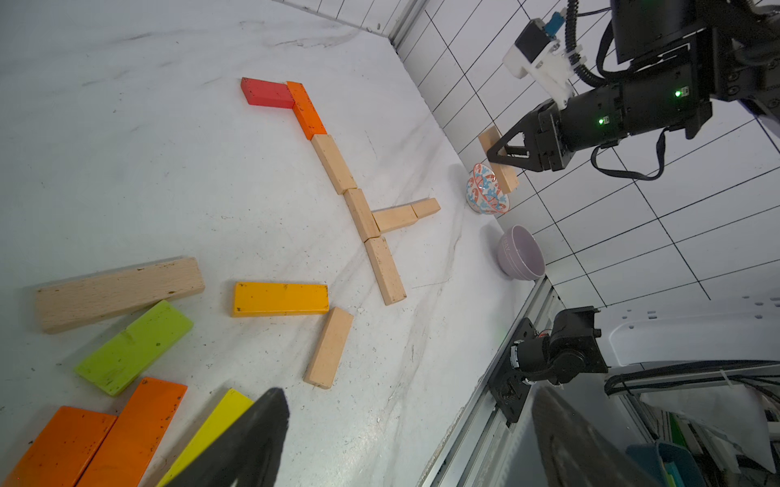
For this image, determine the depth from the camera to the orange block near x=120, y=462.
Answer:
17.5 centimeters
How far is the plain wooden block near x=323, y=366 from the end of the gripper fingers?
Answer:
20.6 centimeters
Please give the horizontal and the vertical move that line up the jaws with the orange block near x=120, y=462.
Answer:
left by 18.1 centimeters, then down by 10.7 centimeters
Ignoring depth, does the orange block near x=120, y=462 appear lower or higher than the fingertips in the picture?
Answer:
lower
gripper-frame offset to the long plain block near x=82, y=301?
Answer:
left by 22.6 centimeters, then down by 3.3 centimeters, then forward by 9.3 centimeters
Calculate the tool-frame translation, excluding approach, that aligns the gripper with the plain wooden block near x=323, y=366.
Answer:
left by 8.0 centimeters, then down by 13.8 centimeters
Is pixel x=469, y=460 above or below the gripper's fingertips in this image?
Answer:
below
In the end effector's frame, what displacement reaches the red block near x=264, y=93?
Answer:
left by 18.7 centimeters, then up by 9.1 centimeters, then forward by 35.2 centimeters
